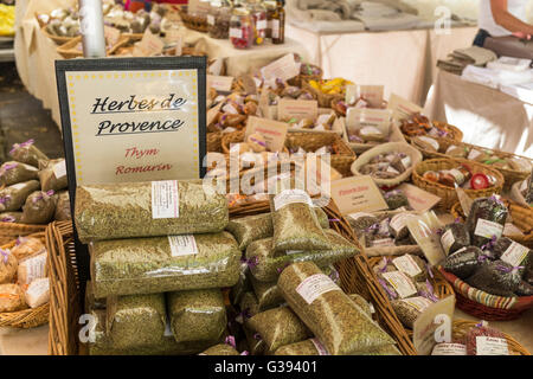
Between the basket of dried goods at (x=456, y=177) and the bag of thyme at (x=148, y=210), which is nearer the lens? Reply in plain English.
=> The bag of thyme, I think.
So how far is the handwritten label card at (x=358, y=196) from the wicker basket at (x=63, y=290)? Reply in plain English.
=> I get 0.81 meters.
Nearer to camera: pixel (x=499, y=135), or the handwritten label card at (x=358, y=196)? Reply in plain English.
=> The handwritten label card at (x=358, y=196) is nearer the lens.
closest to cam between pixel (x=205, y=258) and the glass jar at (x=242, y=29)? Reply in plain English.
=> It's pixel (x=205, y=258).
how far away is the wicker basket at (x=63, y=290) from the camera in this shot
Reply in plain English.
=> About 1.37 meters from the camera.
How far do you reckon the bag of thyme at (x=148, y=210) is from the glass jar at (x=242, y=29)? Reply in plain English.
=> Somewhere around 1.66 meters.
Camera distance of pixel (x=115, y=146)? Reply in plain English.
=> About 1.46 meters from the camera.
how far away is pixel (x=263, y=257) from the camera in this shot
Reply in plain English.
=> Maybe 1.40 meters.
